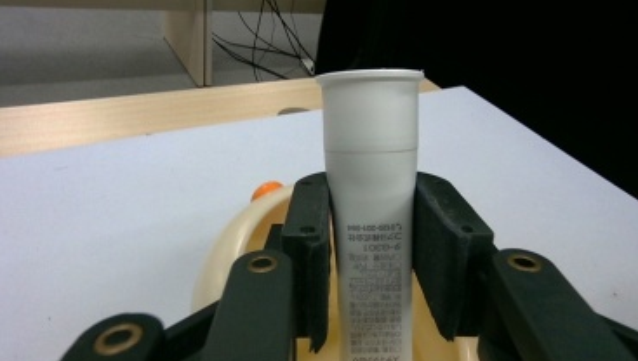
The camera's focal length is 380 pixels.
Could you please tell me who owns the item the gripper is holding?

Can't tell from the photo

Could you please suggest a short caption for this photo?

Gripper holding a printed container

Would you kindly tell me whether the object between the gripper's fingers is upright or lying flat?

It is being held upright.

How far from the camera would you say the white tube seen at column 371, row 221 is? Tell me briefly.

8.7 centimetres.

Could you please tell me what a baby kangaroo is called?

A joey

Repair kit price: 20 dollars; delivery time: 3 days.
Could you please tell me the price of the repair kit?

20 dollars

